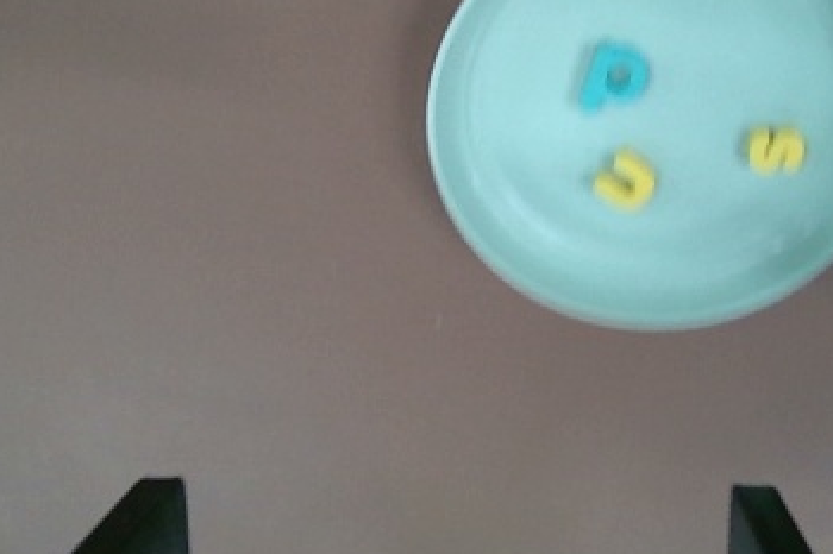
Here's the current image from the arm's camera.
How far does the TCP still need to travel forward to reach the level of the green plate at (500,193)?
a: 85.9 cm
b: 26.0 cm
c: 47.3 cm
b
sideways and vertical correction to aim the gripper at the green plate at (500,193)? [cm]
Right: 0.1 cm / up: 1.9 cm
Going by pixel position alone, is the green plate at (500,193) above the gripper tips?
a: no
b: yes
b
